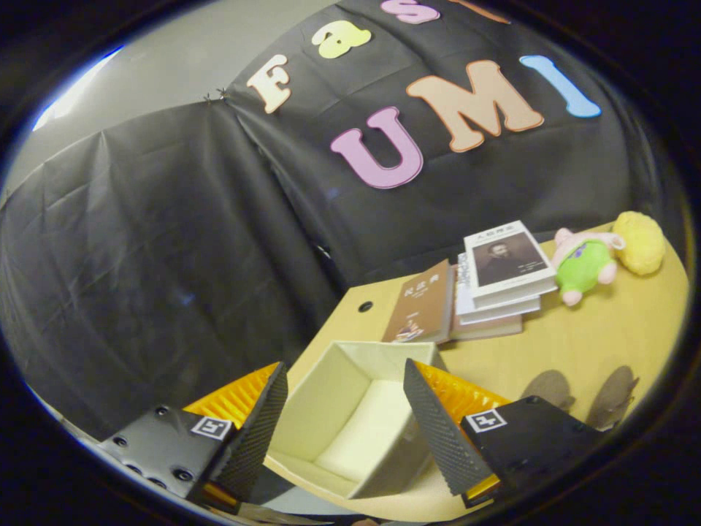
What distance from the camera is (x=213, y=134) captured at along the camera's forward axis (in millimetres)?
873

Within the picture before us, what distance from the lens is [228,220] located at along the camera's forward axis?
854 millimetres

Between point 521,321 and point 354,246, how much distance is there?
79.0 centimetres

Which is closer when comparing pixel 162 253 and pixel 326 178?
pixel 162 253

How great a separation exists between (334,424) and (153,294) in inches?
27.85

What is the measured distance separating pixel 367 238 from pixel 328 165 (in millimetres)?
383

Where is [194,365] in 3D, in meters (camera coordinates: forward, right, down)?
(0.612, -0.526, 0.391)

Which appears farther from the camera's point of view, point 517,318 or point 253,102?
point 253,102

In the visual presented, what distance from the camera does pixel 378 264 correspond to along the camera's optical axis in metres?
1.048

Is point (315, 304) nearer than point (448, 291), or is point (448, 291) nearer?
point (448, 291)

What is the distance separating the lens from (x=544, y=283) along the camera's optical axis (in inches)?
12.71

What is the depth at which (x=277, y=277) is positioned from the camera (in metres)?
0.923

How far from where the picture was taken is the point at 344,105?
697 millimetres

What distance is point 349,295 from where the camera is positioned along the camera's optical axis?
0.895 metres

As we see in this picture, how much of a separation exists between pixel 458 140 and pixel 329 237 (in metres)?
0.681

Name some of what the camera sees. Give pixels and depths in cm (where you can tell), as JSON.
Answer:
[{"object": "yellow fluffy ball", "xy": [640, 242]}, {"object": "cream storage box", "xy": [352, 417], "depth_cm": 36.7}, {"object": "wooden table", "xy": [575, 351]}, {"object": "brown book", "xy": [422, 306], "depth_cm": 52.1}]

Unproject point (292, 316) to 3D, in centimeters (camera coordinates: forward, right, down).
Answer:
(91.2, -23.1, 24.4)

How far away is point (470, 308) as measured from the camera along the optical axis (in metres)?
0.412
